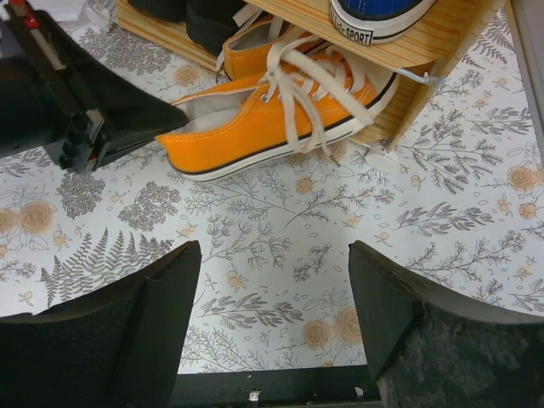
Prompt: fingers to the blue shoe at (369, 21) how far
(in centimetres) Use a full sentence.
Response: The gap between the jaw tips and the blue shoe at (369, 21) is about 17.9 cm.

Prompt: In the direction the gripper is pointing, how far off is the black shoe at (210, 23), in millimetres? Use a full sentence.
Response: Along the gripper's pointing direction, the black shoe at (210, 23) lies ahead of the fingertips by 307 mm.

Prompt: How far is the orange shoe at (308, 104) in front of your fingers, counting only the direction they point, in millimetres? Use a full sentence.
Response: The approach-axis offset between the TCP and the orange shoe at (308, 104) is 172 mm.

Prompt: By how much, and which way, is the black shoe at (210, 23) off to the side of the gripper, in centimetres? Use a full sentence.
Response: Laterally, the black shoe at (210, 23) lies away from the gripper tips by 7.2 cm left.

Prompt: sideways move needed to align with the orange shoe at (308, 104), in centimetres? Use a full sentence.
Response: To line the gripper up with the orange shoe at (308, 104), it needs to move 2.9 cm right.

